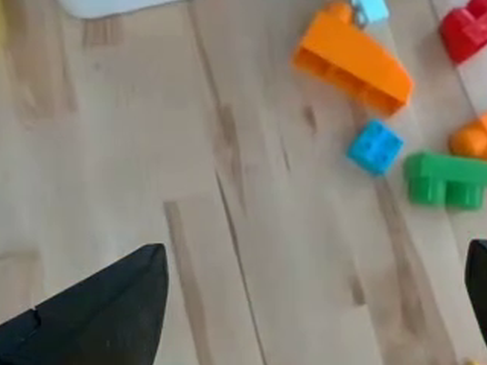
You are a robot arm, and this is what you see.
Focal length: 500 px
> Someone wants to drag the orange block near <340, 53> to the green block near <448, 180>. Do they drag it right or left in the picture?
Right
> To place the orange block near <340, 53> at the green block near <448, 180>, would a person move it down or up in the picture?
Down
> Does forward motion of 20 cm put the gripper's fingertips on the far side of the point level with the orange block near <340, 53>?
No
